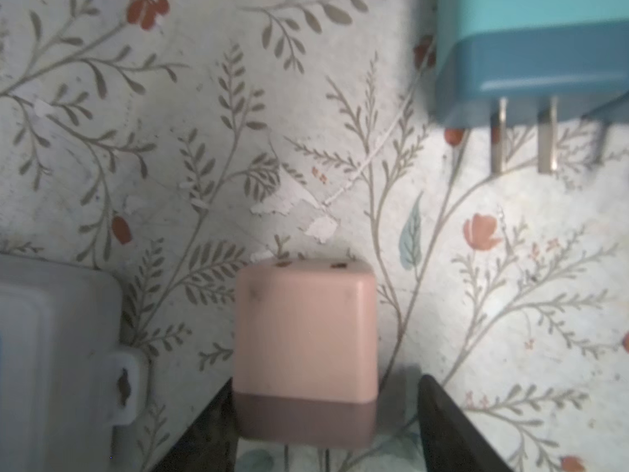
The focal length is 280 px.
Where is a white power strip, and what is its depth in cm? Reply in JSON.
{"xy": [15, 327], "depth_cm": 8.1}
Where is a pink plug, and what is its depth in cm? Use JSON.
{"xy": [304, 341], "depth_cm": 7.5}
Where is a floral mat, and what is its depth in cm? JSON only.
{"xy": [536, 284], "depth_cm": 9.2}
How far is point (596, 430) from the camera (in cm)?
9.2
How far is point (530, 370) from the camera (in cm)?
9.3
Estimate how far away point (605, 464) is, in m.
0.092
